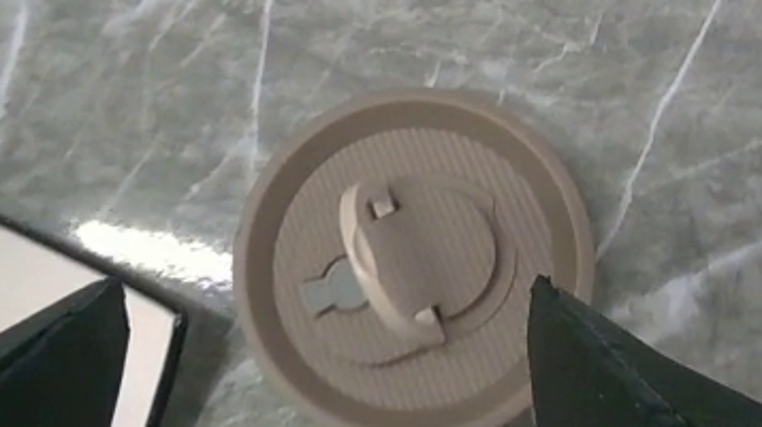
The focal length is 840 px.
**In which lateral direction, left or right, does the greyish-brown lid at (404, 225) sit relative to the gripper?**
right

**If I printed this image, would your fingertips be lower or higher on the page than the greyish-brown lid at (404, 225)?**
lower

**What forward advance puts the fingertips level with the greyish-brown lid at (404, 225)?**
8cm

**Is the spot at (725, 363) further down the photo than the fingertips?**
yes

